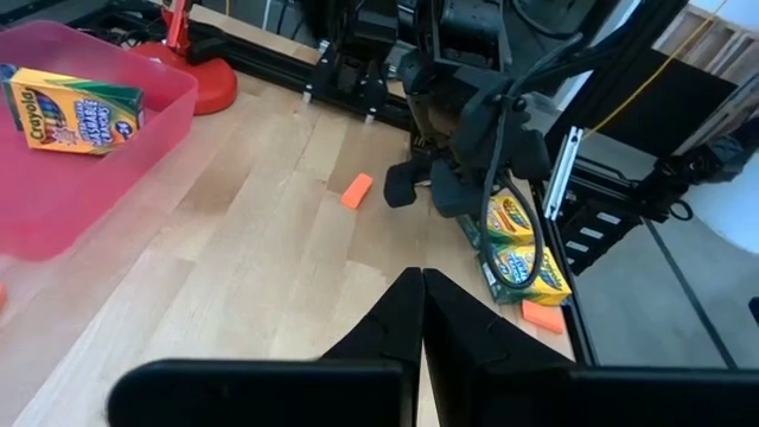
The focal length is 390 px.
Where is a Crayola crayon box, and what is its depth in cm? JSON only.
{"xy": [77, 114], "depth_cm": 37.6}
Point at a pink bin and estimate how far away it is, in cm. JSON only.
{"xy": [51, 176], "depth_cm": 37.5}
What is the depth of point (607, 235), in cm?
74.4
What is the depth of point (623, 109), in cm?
312.6
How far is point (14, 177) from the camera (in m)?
0.362
